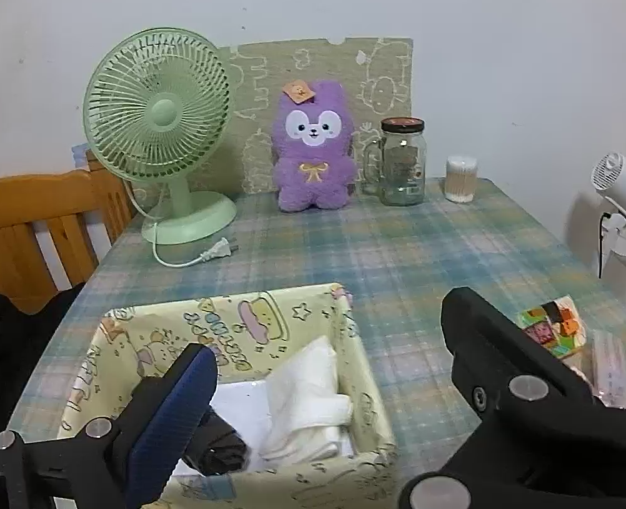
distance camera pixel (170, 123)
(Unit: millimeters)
459 mm
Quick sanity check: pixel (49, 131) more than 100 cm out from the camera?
No
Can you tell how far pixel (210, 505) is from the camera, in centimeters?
16.9 cm
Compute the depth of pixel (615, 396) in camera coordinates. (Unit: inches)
9.4 in
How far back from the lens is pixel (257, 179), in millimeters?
726 mm
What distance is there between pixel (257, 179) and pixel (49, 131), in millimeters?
470 mm
